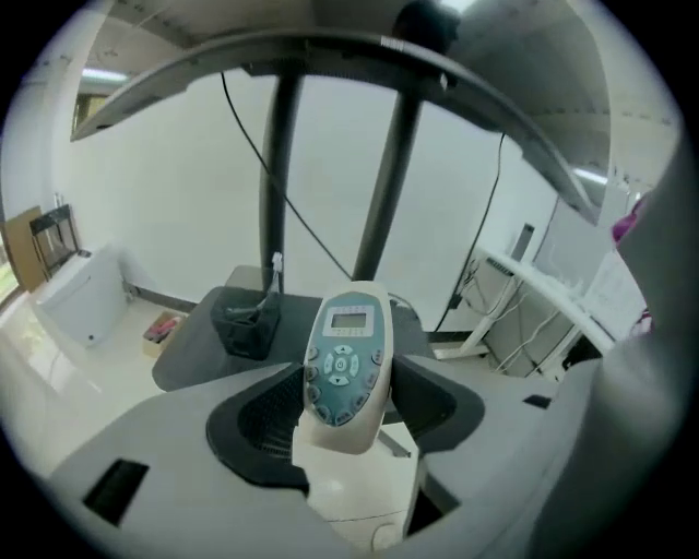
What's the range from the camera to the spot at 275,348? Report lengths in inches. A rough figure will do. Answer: 9 inches
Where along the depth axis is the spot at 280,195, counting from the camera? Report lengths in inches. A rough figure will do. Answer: 11 inches
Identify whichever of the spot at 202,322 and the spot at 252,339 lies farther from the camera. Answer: the spot at 202,322
